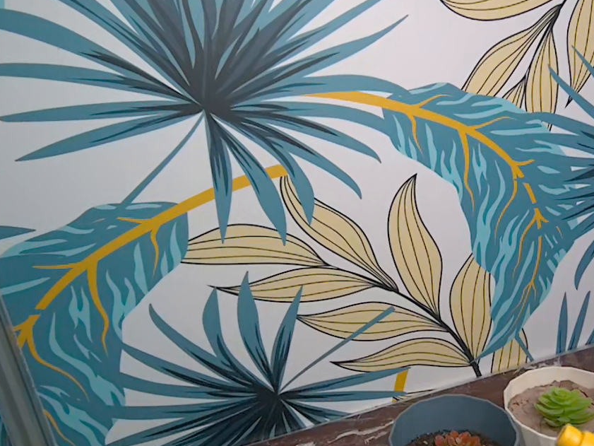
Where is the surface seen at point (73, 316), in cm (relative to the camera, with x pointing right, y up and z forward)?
(-28.3, -12.0, 69.5)

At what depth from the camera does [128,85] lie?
25.95 inches

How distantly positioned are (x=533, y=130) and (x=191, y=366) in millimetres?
636

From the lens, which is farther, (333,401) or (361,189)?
(333,401)

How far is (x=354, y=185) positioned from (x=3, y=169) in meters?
0.43

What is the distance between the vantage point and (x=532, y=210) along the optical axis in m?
0.76

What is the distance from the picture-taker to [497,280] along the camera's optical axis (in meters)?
0.77

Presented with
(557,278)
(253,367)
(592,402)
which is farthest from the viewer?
(557,278)

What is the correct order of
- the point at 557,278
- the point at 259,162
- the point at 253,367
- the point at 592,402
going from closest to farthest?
the point at 592,402
the point at 259,162
the point at 253,367
the point at 557,278

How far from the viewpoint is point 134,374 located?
0.72 m

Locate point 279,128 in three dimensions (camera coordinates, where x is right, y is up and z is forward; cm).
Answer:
(-1.6, 11.9, 68.8)

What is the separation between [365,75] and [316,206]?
189 millimetres

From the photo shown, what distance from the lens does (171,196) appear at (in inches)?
27.02

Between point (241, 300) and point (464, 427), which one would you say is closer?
point (464, 427)

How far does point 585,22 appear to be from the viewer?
71.6 centimetres

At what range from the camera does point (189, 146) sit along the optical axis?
0.68 m

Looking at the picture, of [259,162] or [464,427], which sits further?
[259,162]

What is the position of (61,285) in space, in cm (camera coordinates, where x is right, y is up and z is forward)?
(-29.2, -8.0, 68.7)

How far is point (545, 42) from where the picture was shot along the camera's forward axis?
0.71 meters

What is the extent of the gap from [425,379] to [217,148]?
1.576 feet

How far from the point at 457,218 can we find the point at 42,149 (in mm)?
568

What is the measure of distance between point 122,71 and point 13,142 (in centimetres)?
14.8

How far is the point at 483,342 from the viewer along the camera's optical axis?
0.79 metres
